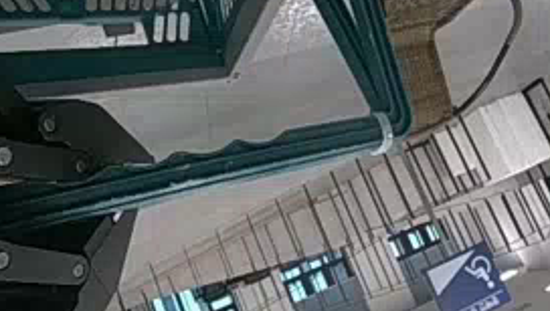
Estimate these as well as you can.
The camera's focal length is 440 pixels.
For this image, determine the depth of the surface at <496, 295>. 135.7 inches, roughly.
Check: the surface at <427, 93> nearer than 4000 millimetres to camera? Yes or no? yes
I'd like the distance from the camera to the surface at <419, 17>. Somewhere near 60.5 inches.
